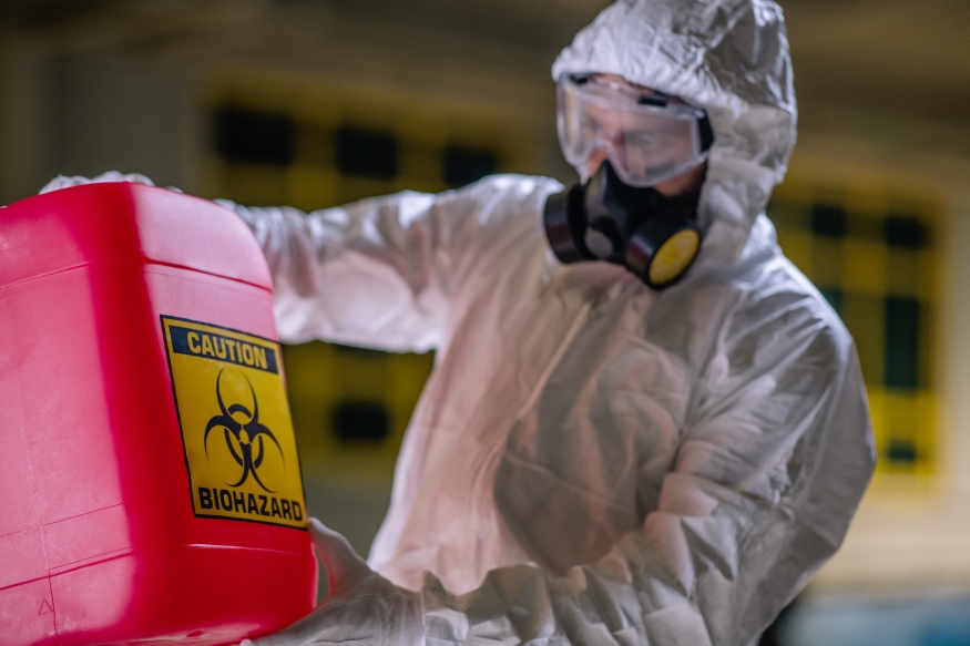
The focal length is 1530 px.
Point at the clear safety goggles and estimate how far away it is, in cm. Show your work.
Location: (629, 130)
Edge pixels: (558, 110), (706, 151)
Apparent span = √((706 - 558)² + (151 - 110)²) = 154 px
Real span ≈ 16.8 cm
Distance from the camera = focal length × real span / apparent span = 1530 × 16.8 / 154 = 166.9 cm
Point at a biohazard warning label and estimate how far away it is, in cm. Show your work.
Location: (235, 424)
Edge pixels: (200, 323), (266, 522)
Apparent span = √((266 - 200)² + (522 - 323)²) = 210 px
Real span ≈ 19.2 cm
Distance from the camera = focal length × real span / apparent span = 1530 × 19.2 / 210 = 139.9 cm
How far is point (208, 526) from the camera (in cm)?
134.2
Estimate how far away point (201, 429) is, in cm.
136.7
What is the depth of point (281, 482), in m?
1.437
